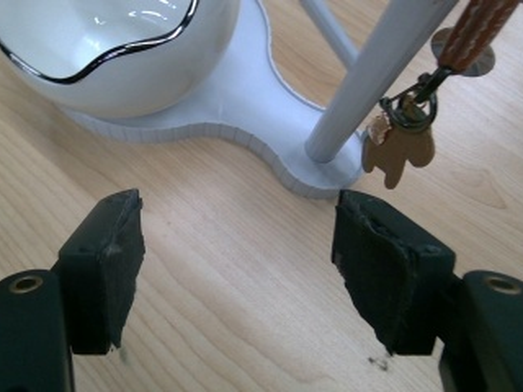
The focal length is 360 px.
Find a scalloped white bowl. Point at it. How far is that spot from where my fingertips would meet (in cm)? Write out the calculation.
Where the fingertips would meet: pixel (238, 216), depth ≈ 11.2 cm
Scalloped white bowl: pixel (113, 56), depth ≈ 14.8 cm
Forward = object depth − fingertip depth = 14.8 − 11.2 = 3.6 cm
Right of the fingertips ≈ -4.9 cm
Down from the fingertips ≈ -6.5 cm
Straight-line distance = √(forward² + right² + down²) = √(3.6² + (-4.9)² + (-6.5)²) = 8.9 cm
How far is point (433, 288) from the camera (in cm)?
6.9
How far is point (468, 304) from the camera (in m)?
0.06
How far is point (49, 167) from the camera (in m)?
0.22
